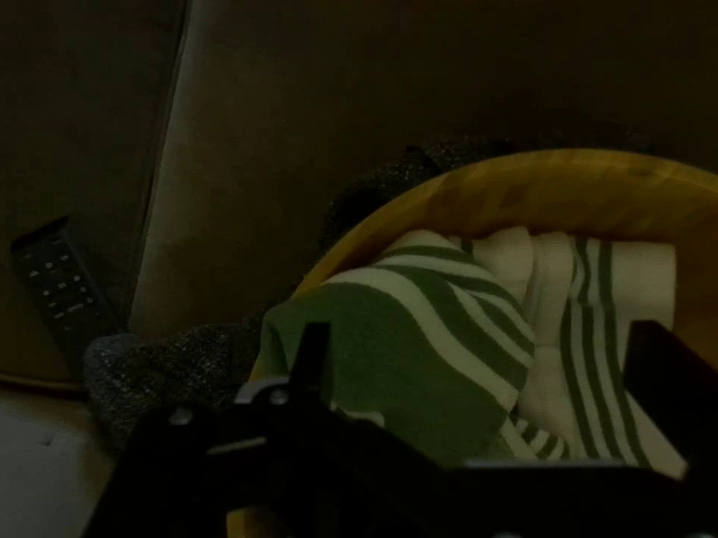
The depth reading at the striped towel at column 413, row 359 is 8.8 inches.
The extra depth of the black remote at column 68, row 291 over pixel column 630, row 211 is 6.5 inches.
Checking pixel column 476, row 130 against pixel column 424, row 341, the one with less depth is pixel column 424, row 341.
